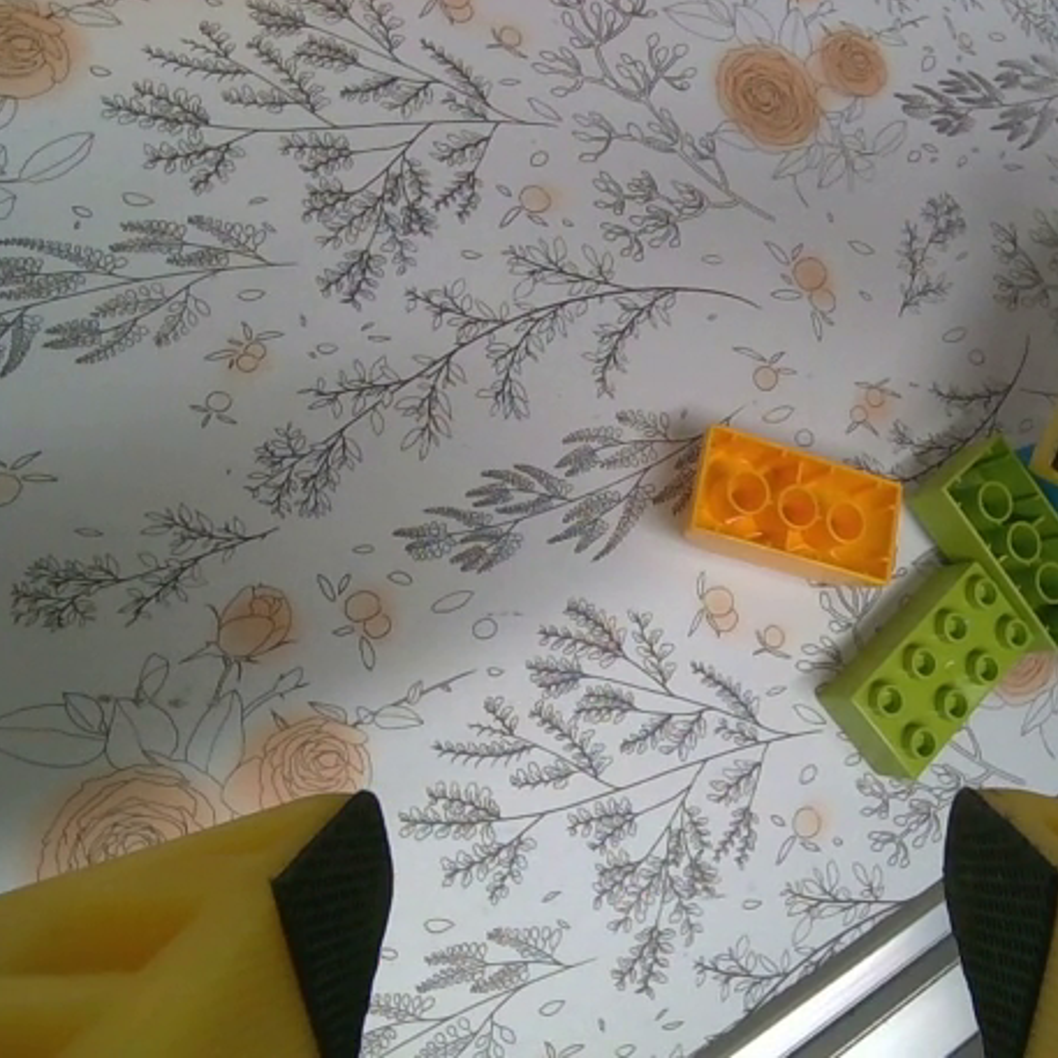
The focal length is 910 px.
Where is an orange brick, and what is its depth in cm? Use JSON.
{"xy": [797, 503], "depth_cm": 26.4}
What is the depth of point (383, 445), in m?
0.243
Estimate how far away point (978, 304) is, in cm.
32.4
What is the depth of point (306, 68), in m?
0.256
